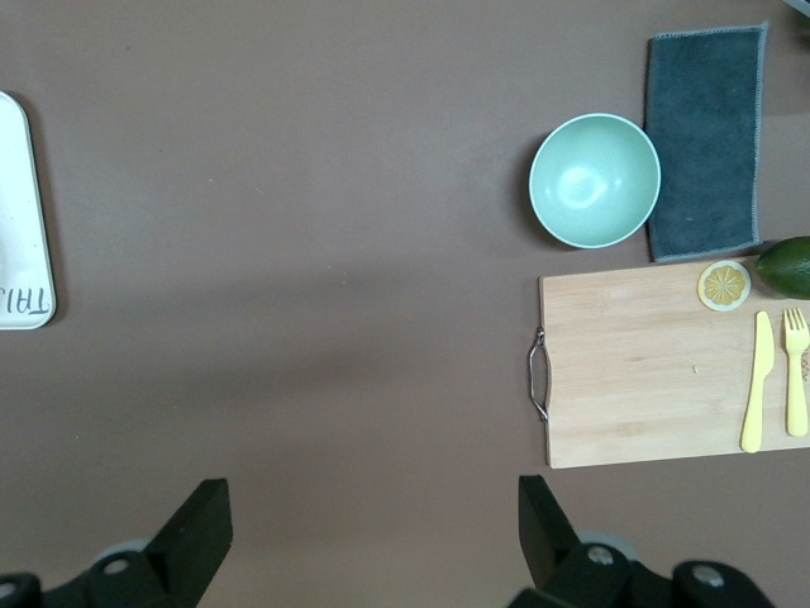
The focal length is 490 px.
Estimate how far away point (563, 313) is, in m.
0.559
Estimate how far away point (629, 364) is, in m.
0.568
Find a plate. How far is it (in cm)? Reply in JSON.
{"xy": [27, 279], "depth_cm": 56.8}
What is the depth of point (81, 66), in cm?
53.0
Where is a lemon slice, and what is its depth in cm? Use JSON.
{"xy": [724, 284], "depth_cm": 54.8}
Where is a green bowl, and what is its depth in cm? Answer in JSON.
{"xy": [595, 176], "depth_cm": 53.1}
